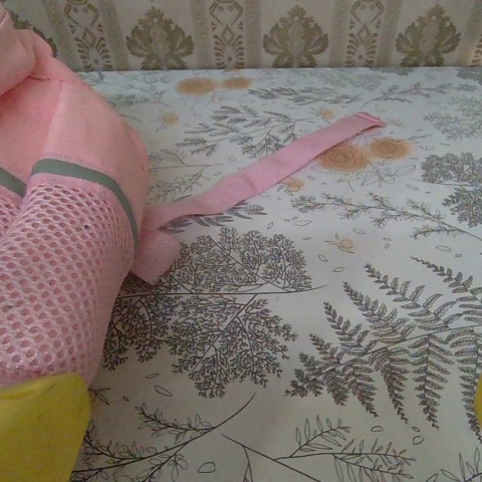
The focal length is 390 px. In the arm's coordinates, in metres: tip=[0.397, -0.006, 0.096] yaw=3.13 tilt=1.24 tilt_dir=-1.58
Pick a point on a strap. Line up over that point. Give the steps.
Strap: at (255, 178)
Spot straight below the gripper: below the picture
Gap right in the picture ≈ -0.016 m
Gap up in the picture ≈ 0.193 m
Picture right, in the arm's axes = (cos(yaw), sin(yaw)) = (cos(3.13), sin(3.13)) = (-1.000, 0.012)
Picture up, in the arm's axes = (-sin(yaw), cos(yaw)) = (-0.012, -1.000)
Move = gap right * picture right + gap up * picture up = -0.016 * (-1.000, 0.012) + 0.193 * (-0.012, -1.000) = (0.014, -0.193) m
Target = tip + move = (0.397, -0.006) + (0.014, -0.193) = (0.411, -0.199) m
Length of the move = sqrt(0.014^2 + (-0.193)^2) = 0.194 m
Lined up before the move (within 0.02 m)? 0.194 >= 0.02, so no
